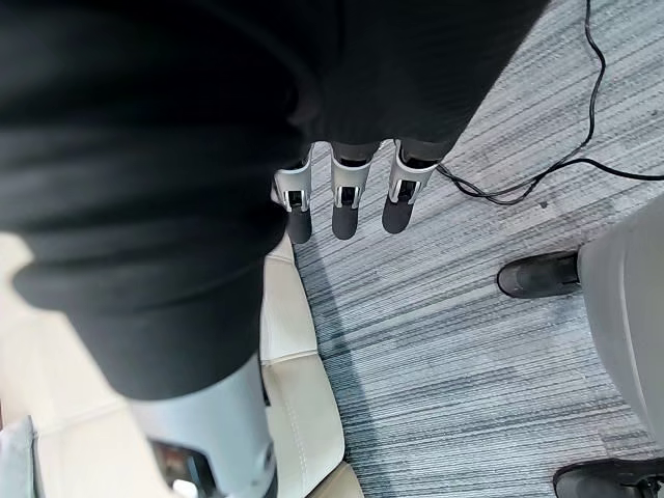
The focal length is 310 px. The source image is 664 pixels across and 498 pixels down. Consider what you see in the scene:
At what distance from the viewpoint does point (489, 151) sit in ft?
1.854

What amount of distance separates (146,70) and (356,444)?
75.4 cm

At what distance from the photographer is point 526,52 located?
0.545 metres

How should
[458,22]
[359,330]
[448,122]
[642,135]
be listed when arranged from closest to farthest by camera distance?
[458,22] < [448,122] < [642,135] < [359,330]

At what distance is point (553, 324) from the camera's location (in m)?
0.511

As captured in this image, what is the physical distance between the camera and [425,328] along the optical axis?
0.607 metres

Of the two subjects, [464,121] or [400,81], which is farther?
[464,121]

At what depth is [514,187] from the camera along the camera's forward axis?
0.544 meters

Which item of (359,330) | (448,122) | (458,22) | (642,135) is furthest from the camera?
(359,330)

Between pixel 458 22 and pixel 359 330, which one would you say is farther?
pixel 359 330

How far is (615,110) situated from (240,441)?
68.3 centimetres

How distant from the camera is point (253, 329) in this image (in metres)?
0.065

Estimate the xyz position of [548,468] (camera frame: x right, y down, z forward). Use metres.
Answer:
(0.361, 0.335, 0.504)

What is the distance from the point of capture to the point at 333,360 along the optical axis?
70.1 cm

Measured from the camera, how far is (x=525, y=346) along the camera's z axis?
0.529 m

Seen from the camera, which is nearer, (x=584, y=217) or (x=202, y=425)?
(x=202, y=425)

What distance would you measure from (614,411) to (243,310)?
2.107 ft

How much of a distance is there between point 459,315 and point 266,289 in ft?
1.166

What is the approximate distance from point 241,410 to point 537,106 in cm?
67.1

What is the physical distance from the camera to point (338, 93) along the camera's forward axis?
0.219 feet

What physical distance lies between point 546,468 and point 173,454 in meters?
0.661

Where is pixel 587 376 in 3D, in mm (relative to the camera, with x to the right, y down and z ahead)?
(408, 178, 485)

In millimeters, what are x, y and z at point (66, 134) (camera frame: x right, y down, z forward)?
(-31, -15, 37)
